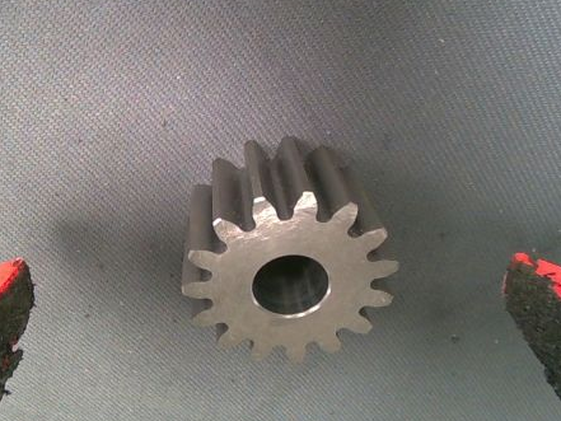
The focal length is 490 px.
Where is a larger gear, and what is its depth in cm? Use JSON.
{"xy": [279, 271], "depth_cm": 10.8}
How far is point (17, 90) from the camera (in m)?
0.105
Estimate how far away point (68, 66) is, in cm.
10.3
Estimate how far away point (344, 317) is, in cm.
10.0
